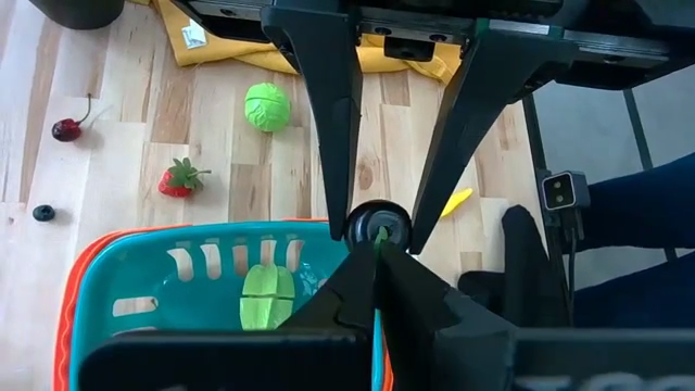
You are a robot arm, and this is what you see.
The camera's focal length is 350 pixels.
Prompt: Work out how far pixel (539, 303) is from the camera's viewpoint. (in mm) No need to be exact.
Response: I'd say 417 mm.

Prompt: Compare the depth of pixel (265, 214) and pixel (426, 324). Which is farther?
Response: Pixel (265, 214) is further away.

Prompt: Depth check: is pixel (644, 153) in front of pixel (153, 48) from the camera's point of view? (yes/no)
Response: No.

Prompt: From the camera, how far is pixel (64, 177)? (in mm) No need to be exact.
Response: Pixel (64, 177) sits about 339 mm away.

